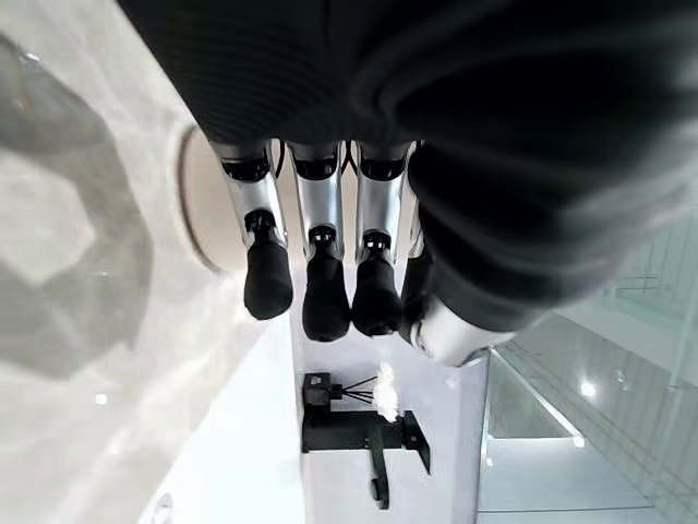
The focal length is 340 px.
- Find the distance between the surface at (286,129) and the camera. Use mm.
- About 74 mm.
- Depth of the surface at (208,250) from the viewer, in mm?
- It's about 198 mm away.
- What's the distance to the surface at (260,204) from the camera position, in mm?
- The depth is 127 mm.
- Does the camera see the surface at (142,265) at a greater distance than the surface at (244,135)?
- Yes.
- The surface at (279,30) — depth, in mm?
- Approximately 51 mm.
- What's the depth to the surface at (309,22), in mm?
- Roughly 50 mm from the viewpoint.
